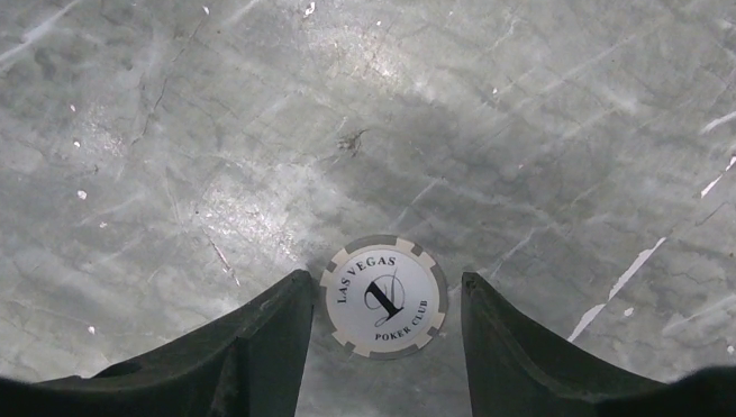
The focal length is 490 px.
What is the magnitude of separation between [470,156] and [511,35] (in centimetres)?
3.6

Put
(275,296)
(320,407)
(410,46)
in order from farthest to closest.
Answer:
(320,407) → (410,46) → (275,296)

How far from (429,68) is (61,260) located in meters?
0.130

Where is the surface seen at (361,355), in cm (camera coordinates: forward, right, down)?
(15.8, -0.2, 4.8)

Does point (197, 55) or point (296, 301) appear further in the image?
point (197, 55)

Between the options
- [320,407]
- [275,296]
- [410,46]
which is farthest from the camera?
[320,407]

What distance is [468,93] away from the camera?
141 millimetres

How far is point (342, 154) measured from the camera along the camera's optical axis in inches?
5.81

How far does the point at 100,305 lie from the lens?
0.163 metres

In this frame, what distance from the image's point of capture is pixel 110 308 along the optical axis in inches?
6.40

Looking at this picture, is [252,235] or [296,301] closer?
[296,301]

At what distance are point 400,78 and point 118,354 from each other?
128 millimetres

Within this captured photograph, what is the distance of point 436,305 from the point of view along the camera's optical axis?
15.1 cm

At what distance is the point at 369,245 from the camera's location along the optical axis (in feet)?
0.493

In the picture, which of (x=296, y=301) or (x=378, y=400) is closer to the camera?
(x=296, y=301)

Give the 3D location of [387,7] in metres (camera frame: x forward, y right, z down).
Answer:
(0.140, 0.006, -0.057)

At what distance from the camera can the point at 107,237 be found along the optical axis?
6.24 inches

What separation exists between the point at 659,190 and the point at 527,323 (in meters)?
0.076

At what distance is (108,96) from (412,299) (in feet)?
0.361

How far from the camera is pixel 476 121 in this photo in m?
0.142

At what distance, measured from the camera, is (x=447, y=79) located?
141 millimetres

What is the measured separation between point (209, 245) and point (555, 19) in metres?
0.123

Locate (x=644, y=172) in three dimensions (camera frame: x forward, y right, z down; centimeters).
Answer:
(14.0, 8.3, -1.1)
